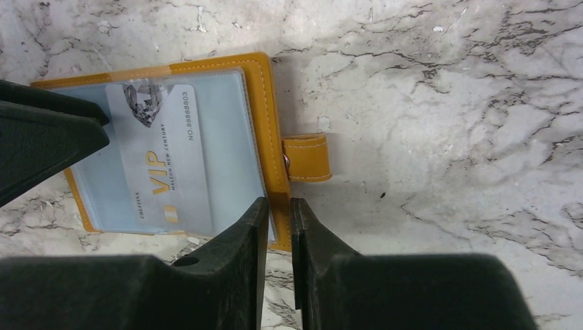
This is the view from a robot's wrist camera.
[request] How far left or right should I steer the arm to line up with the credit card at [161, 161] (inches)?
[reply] left 2.5 in
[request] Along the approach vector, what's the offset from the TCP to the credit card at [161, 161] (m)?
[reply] 0.024 m
